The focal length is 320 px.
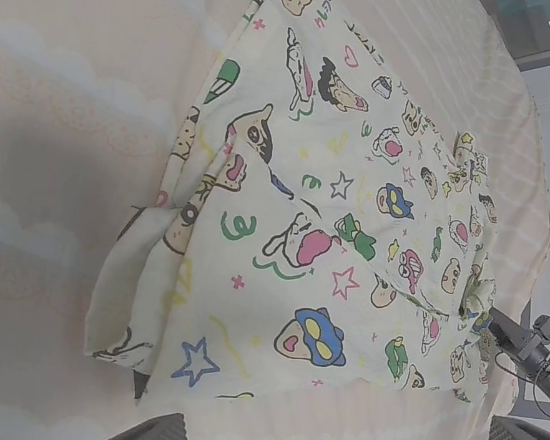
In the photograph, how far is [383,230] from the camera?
29.0 centimetres

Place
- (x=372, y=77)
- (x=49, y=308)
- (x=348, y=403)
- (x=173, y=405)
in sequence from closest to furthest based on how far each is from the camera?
(x=49, y=308) < (x=173, y=405) < (x=348, y=403) < (x=372, y=77)

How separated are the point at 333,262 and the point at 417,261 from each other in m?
0.169

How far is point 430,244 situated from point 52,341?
15.02 inches

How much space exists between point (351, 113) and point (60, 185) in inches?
9.12

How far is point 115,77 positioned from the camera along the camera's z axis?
0.157 meters

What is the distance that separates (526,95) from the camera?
79.9cm

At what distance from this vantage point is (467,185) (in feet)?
1.498

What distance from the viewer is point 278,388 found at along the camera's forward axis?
0.188 meters

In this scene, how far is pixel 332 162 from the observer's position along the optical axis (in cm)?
25.6

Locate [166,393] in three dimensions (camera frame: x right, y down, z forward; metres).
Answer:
(-0.051, 0.076, 0.132)

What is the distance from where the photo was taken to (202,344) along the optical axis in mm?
151

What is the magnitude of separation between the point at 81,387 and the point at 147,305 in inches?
2.02

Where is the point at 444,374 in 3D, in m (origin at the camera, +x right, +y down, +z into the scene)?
(0.208, 0.192, 0.338)

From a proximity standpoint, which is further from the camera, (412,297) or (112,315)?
(412,297)

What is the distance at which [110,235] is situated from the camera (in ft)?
0.485

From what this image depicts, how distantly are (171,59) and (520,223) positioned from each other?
76.9cm

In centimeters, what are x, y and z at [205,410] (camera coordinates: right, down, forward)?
(-4.2, 10.2, 16.0)

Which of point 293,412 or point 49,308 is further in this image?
point 293,412

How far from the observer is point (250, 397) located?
0.177m

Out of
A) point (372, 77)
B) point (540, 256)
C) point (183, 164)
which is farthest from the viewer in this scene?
point (540, 256)

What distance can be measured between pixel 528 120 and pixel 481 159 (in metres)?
0.443
